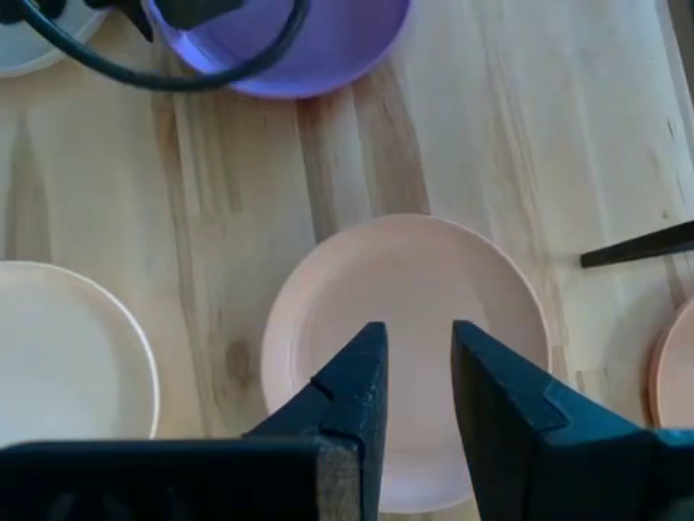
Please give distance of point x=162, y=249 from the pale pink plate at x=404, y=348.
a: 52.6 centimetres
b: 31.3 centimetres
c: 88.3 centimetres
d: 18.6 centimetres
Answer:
d
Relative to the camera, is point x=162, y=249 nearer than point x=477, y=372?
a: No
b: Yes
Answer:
a
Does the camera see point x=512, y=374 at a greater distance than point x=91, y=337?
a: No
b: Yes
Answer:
a
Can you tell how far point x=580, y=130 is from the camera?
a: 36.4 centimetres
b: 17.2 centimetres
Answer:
a
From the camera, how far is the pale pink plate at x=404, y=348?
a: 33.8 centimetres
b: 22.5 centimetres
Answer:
a
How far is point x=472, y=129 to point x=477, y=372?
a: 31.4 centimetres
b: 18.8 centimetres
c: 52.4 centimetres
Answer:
a
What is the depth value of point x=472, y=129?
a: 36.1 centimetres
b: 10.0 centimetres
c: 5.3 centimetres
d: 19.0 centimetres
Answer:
a
